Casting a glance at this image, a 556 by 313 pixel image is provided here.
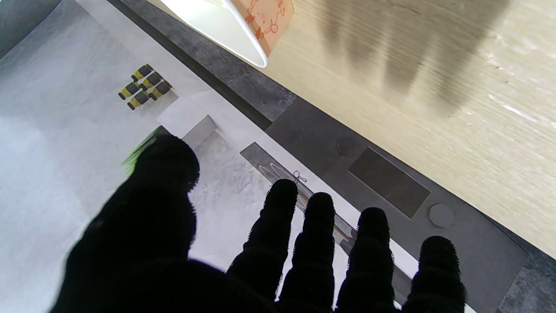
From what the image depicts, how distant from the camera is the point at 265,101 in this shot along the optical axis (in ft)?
1.552

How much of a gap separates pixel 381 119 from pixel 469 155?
0.090 meters

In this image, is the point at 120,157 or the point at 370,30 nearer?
the point at 370,30

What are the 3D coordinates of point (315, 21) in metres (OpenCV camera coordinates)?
(0.025, -0.112, 0.192)

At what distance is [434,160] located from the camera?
0.272 m

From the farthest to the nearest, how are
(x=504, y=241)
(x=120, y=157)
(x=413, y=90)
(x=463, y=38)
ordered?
(x=120, y=157) → (x=504, y=241) → (x=413, y=90) → (x=463, y=38)

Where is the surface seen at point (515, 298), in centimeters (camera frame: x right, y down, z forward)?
(32.5, 19.5, 32.4)

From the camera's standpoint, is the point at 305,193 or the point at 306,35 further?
the point at 305,193

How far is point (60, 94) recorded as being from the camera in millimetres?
569

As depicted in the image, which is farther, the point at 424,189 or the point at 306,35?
the point at 424,189

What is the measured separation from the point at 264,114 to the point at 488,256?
1.384 feet

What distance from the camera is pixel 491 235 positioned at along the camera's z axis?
34.3cm

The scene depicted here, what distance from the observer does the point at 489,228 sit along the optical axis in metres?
0.346

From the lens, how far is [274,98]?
0.472 metres

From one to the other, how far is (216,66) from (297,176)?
308 mm

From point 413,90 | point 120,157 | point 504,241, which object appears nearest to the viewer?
point 413,90

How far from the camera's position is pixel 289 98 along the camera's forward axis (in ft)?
1.526

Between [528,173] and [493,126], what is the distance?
59mm

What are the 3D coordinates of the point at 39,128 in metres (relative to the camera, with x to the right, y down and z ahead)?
(-0.572, -0.071, 0.547)

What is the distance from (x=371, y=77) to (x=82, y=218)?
560mm

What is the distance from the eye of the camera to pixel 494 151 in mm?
191

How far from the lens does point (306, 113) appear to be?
0.450 meters

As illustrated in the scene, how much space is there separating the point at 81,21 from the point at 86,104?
0.286 metres
